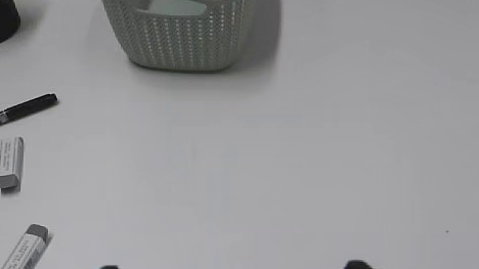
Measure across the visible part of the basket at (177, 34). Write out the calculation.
Actual size ~ 13.7 cm
Edge pixels: (110, 21), (251, 21)
Size in pixels = 251 - 110 = 141 px
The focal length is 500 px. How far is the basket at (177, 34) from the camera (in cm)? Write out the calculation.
Depth = focal length * actual size / size in pixels = 500 * 13.7 / 141 = 48.6 cm
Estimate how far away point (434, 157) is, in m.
0.459
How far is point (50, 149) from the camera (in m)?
0.461
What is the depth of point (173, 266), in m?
0.389
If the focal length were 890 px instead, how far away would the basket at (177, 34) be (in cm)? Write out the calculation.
Depth = focal length * actual size / size in pixels = 890 * 13.7 / 141 = 86.5 cm
